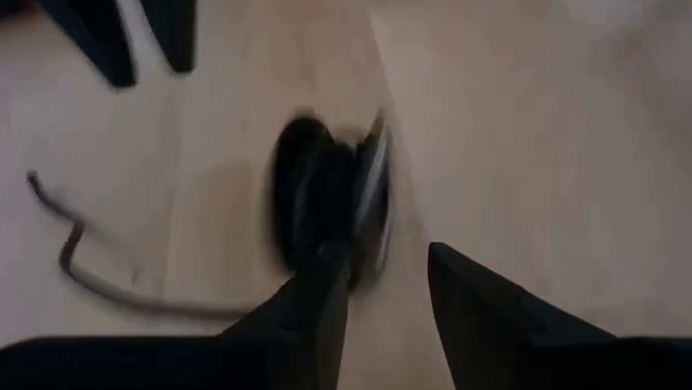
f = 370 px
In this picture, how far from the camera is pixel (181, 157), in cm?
21.8 centimeters
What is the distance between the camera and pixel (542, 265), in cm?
16.3 centimeters
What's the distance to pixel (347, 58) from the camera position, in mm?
243 millimeters
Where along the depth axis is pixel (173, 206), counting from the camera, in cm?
20.1 centimeters
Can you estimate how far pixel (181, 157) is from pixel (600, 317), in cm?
22.5 centimeters
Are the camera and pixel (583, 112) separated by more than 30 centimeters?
no
